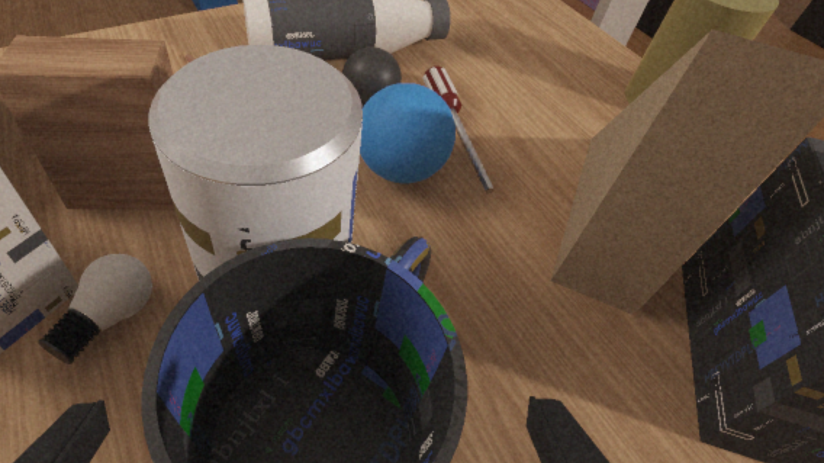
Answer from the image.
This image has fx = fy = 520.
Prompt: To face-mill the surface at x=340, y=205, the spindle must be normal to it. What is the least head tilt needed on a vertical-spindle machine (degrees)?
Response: approximately 90°

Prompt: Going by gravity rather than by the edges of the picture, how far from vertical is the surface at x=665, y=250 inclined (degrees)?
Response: approximately 0°

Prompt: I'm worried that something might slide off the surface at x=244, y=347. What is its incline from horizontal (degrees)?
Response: approximately 87°

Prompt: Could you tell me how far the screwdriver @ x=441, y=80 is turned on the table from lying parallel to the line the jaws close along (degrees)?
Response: approximately 78°

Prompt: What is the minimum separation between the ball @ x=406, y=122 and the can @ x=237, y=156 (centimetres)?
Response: approximately 3.7 cm

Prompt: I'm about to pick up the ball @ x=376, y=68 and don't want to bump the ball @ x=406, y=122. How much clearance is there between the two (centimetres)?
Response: approximately 1.8 cm

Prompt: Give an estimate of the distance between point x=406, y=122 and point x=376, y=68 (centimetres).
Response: approximately 7.1 cm

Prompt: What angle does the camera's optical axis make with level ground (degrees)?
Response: approximately 51°

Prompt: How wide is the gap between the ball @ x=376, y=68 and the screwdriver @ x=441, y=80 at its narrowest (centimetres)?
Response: approximately 2.2 cm

